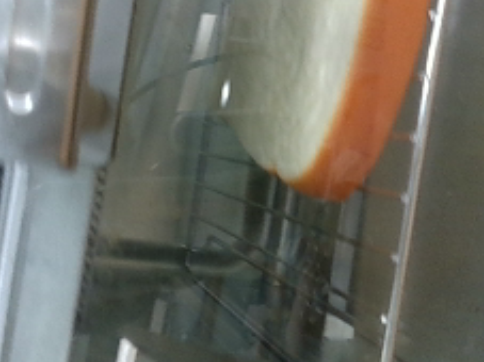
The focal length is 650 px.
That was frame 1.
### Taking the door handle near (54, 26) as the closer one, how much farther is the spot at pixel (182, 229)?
27.8 cm.

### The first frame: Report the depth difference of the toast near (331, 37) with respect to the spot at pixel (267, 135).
-3.9 cm.

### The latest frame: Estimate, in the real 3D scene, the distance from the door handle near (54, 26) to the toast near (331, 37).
10.3 cm.

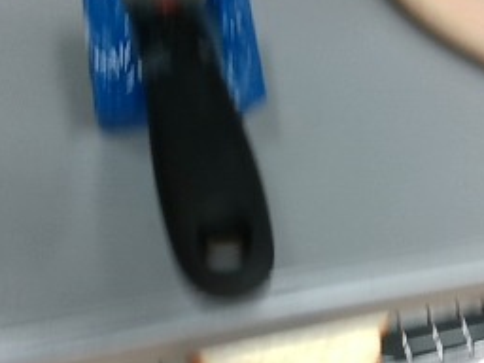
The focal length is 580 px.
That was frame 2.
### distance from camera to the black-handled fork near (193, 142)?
13.8 cm.

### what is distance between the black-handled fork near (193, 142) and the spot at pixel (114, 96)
4.3 cm.

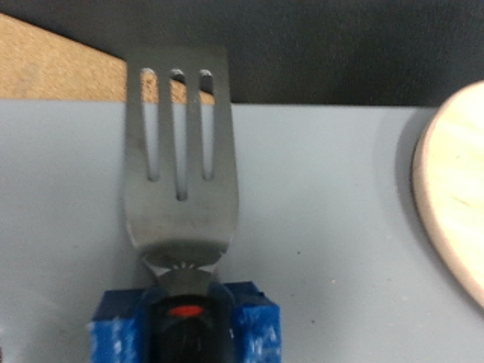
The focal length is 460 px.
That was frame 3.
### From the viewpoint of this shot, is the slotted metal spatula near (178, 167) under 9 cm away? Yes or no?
No.

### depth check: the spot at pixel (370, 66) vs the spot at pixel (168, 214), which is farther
The spot at pixel (370, 66).

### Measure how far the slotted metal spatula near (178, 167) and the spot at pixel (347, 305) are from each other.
8.3 cm.

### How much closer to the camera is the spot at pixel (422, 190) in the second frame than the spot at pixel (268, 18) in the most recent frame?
15.5 cm.

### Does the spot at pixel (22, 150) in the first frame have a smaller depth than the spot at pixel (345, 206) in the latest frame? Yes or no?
Yes.

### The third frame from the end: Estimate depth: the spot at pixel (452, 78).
21.3 cm.

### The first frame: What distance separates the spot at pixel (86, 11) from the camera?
13.1 cm.

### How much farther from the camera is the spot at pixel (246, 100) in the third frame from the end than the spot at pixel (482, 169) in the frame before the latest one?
5.4 cm.

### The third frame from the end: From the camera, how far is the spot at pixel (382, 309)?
20.9 cm.

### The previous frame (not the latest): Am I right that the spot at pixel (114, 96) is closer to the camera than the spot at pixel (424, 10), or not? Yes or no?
Yes.

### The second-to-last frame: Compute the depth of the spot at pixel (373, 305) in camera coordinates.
19.8 cm.

